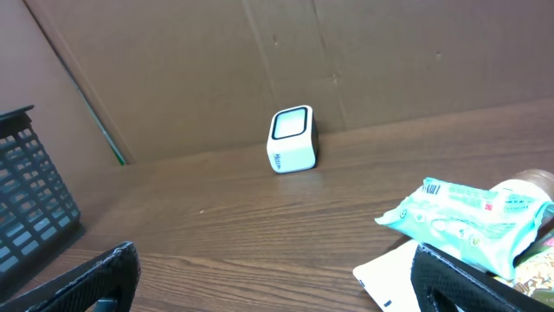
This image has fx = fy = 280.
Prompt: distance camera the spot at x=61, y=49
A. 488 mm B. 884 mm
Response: B

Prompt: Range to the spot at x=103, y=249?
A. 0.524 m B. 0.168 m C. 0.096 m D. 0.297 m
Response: A

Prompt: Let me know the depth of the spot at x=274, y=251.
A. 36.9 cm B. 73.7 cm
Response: A

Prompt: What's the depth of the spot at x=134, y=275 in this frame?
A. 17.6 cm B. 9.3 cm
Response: B

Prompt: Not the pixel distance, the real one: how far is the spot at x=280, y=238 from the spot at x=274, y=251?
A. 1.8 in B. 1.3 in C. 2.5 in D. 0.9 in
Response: D

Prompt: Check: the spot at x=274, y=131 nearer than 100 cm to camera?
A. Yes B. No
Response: A

